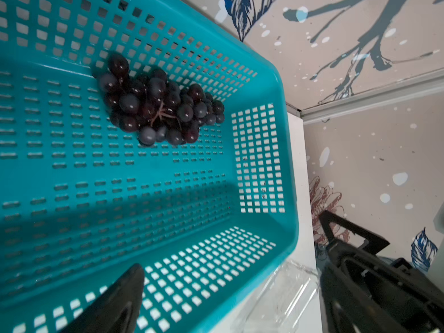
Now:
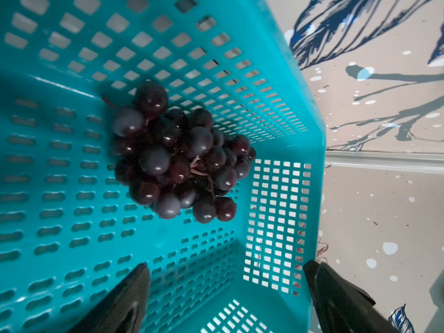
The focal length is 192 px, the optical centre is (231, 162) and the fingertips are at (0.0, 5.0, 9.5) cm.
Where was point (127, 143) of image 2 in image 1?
[112, 98]
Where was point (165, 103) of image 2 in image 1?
[127, 66]
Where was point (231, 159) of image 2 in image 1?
[187, 100]
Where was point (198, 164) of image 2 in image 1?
[166, 109]
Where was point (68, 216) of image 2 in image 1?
[88, 147]
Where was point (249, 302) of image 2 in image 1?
[247, 226]
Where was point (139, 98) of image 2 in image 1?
[110, 65]
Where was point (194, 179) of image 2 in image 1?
[166, 120]
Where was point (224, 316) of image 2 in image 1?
[225, 234]
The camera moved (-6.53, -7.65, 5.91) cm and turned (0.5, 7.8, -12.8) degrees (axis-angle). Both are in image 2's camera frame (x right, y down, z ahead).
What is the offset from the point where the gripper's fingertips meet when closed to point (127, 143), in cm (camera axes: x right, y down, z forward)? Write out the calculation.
Match in image 1: (112, 98)
Lens distortion: small
Corrected for the turn = (112, 98) rotated by (-0.5, -7.8, 12.8) degrees = (92, 64)
Disparity in y = 64 - 143 = -79 px
Pixels from centre = 64 - 162 = -98 px
Depth = (focal length · move down - pixels from centre · move ahead) / disparity = (192 · (-7.65) - (-98) · 5.91) / (-79) = (-1468.8 - (-579.18)) / (-79) = -889.62 / (-79) = 11.3 cm
Right of the camera = (x - centre x) · depth / focal length = (127 - 231) · 11.3 / 192 = -6.1 cm
Down from the camera = (y - centre y) · depth / focal length = (143 - 162) · 11.3 / 192 = -1.1 cm
Offset = (right, down, depth) - fingertips = (-6.1, -1.1, 11.3) - (0.0, 5.0, 9.5) = (-6.1, -6.1, 1.8) cm
Between the fingers? no
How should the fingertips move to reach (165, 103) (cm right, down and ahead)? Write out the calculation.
Match in image 1: (127, 66)
Lens distortion: small, but non-square pixels can throw off triangulation
Estimated depth ≈ 11.3 cm
Right of the camera ≈ -3.9 cm
Down from the camera ≈ -3.3 cm
Offset = (right, down, depth) - fingertips = (-3.9, -3.3, 11.3) - (0.0, 5.0, 9.5) = (-3.9, -8.3, 1.8) cm
Between the fingers? no
